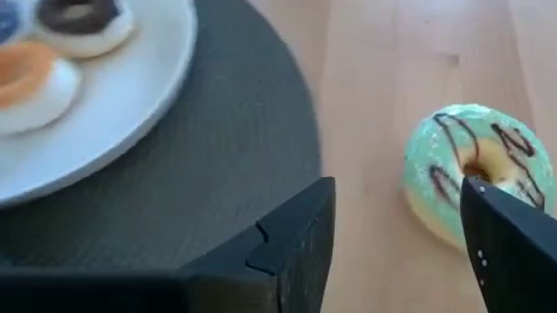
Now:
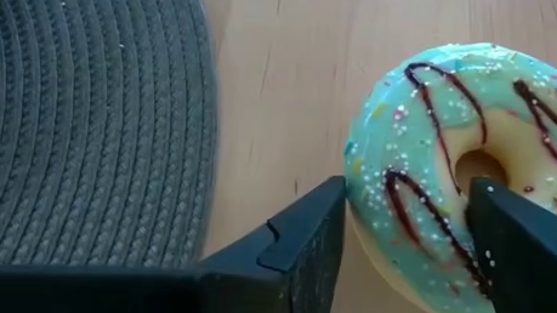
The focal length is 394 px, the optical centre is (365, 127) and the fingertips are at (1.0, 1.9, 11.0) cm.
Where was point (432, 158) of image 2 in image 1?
[452, 160]
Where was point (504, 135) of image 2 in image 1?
[488, 151]
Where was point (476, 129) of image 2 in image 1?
[473, 146]
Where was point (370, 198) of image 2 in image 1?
[421, 179]
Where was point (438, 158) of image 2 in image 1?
[454, 160]
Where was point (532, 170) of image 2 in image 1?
[503, 169]
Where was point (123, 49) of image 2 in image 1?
[261, 105]
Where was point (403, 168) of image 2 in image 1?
[438, 164]
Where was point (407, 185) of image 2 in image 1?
[441, 173]
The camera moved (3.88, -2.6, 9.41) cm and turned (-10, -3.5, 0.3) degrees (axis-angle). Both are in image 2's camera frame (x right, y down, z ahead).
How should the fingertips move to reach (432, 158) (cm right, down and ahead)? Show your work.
In image 1: (452, 160)
Lens distortion: small
Without the rotation = (452, 160) rotated by (10, 3.5, -0.3) degrees = (478, 90)
Shift in y = 90 - 158 = -68 px
Pixels from centre = 90 - 127 = -37 px
Depth = (focal length × move down - pixels from centre × move ahead) / shift = (394 × (-2.6) - (-37) × 9.41) / (-68) = (-1024.4 - (-348.17)) / (-68) = -676.23 / (-68) = 9.9 cm
Right of the camera = (x - centre x) × depth / focal length = (432 - 365) × 9.9 / 394 = 1.7 cm
Down from the camera = (y - centre y) × depth / focal length = (158 - 127) × 9.9 / 394 = 0.8 cm
From the fingertips = (right, down, depth) - fingertips = (1.7, 0.8, 9.9) - (1.0, 1.9, 11.0) = (0.7, -1.1, -1.1) cm
Would the fingertips close on that exact spot? maybe
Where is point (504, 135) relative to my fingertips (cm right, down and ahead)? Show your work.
In image 1: (488, 151)
Lens distortion: small
Without the rotation = (488, 151) rotated by (10, 3.5, -0.3) degrees = (516, 81)
Shift in y = 81 - 135 = -54 px
Pixels from centre = 81 - 127 = -46 px
Depth = (focal length × move down - pixels from centre × move ahead) / shift = (394 × (-2.6) - (-46) × 9.41) / (-54) = (-1024.4 - (-432.86)) / (-54) = -591.54 / (-54) = 11.0 cm
Right of the camera = (x - centre x) × depth / focal length = (504 - 365) × 11.0 / 394 = 3.9 cm
Down from the camera = (y - centre y) × depth / focal length = (135 - 127) × 11.0 / 394 = 0.2 cm
From the fingertips = (right, down, depth) - fingertips = (3.9, 0.2, 11.0) - (1.0, 1.9, 11.0) = (2.9, -1.7, 0.0) cm
Would the fingertips close on that exact spot? maybe
